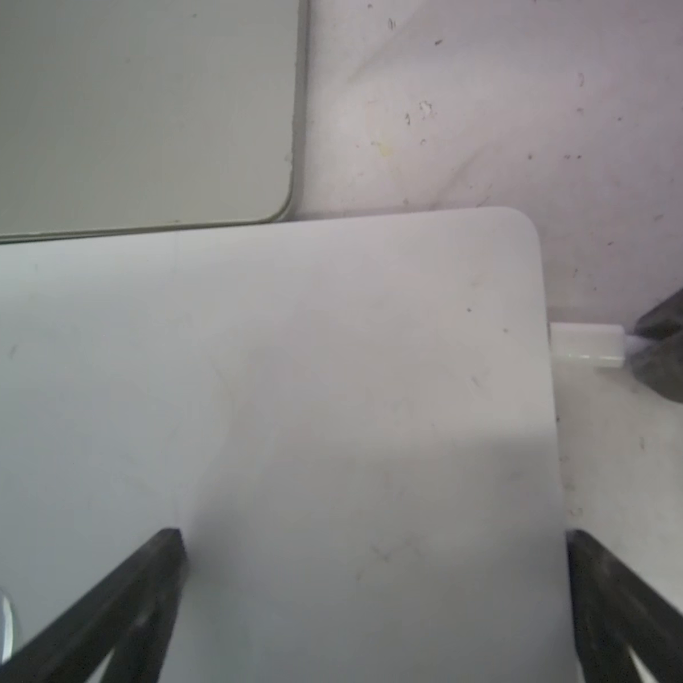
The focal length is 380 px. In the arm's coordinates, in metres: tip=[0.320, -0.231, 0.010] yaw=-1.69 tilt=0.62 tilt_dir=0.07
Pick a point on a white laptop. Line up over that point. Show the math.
White laptop: pixel (251, 384)
Where the gripper would land: (378, 552)
Offset right in the image ≈ -0.031 m
Offset up in the image ≈ 0.040 m
Image right, in the arm's axes = (cos(yaw), sin(yaw)) = (cos(-1.69), sin(-1.69)) = (-0.119, -0.993)
Image up, in the arm's axes = (-sin(yaw), cos(yaw)) = (0.993, -0.119)
Move = offset right · image right + offset up · image up = -0.031 · (-0.119, -0.993) + 0.040 · (0.993, -0.119) = (0.043, 0.026) m
New position = tip + move = (0.320, -0.231) + (0.043, 0.026) = (0.363, -0.205) m
Distance to move = √(0.043² + 0.026²) = 0.050 m
Lined up already (within 0.02 m)? 0.050 ≥ 0.02, so no
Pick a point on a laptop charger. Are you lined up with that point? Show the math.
Laptop charger: pixel (588, 345)
Where the gripper would land: (378, 552)
Offset right in the image ≈ 0.053 m
Offset up in the image ≈ 0.048 m
Image right, in the arm's axes = (cos(yaw), sin(yaw)) = (cos(-1.69), sin(-1.69)) = (-0.119, -0.993)
Image up, in the arm's axes = (-sin(yaw), cos(yaw)) = (0.993, -0.119)
Move = offset right · image right + offset up · image up = 0.053 · (-0.119, -0.993) + 0.048 · (0.993, -0.119) = (0.041, -0.058) m
New position = tip + move = (0.320, -0.231) + (0.041, -0.058) = (0.361, -0.289) m
Distance to move = √(0.041² + (-0.058)²) = 0.071 m
Lined up (within 0.02 m)? 0.071 ≥ 0.02, so no
